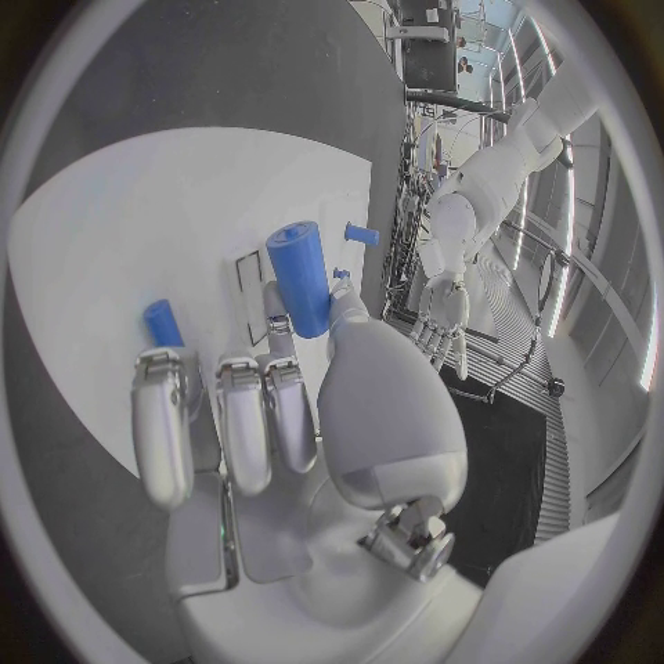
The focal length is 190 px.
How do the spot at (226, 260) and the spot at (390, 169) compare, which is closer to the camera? the spot at (226, 260)
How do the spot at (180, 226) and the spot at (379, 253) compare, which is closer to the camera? the spot at (180, 226)
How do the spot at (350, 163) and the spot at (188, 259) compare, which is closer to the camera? the spot at (188, 259)
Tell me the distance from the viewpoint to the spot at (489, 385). about 75.9cm
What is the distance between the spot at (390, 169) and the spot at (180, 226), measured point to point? about 47.3cm
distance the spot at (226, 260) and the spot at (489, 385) about 117.1cm
